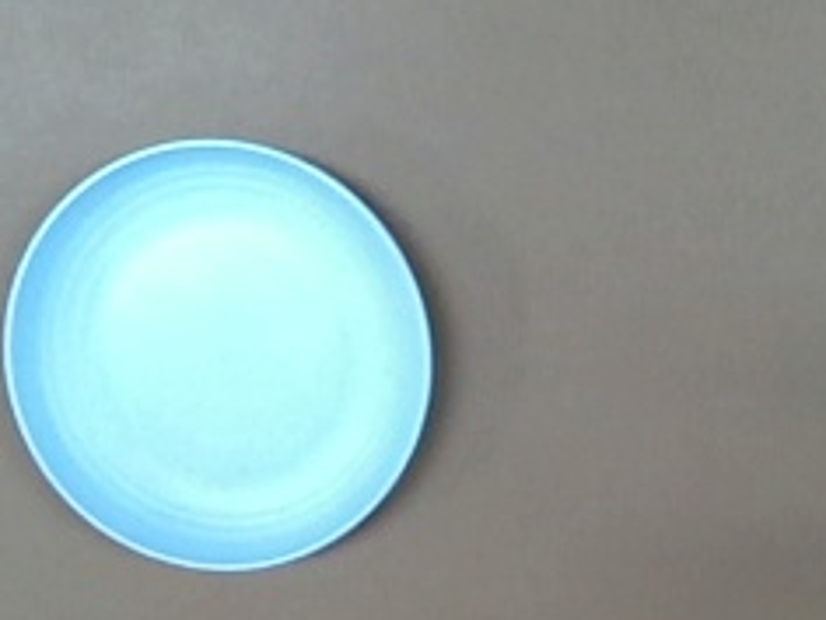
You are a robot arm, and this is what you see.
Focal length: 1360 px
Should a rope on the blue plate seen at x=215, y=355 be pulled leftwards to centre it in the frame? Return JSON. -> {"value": "no"}
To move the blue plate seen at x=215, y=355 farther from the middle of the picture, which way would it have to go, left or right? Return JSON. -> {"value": "left"}
